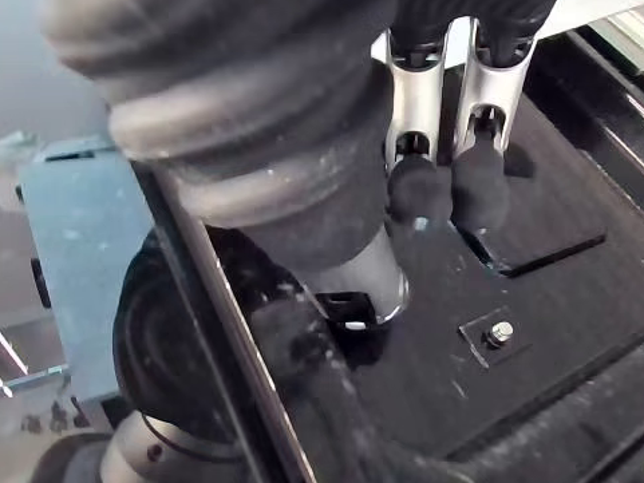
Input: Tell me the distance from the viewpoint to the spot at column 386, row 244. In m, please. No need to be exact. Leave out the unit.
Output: 0.09
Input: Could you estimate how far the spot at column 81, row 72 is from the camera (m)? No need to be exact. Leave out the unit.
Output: 0.04
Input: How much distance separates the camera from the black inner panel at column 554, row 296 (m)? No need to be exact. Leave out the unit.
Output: 0.11
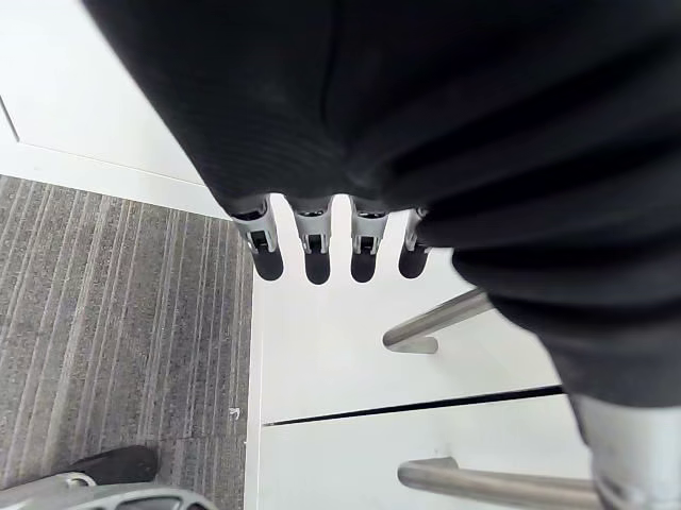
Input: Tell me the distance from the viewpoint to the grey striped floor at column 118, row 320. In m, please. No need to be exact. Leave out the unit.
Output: 0.54
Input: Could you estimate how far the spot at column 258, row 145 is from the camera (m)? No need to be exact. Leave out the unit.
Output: 0.07
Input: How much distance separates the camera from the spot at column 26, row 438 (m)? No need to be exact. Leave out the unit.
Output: 0.44
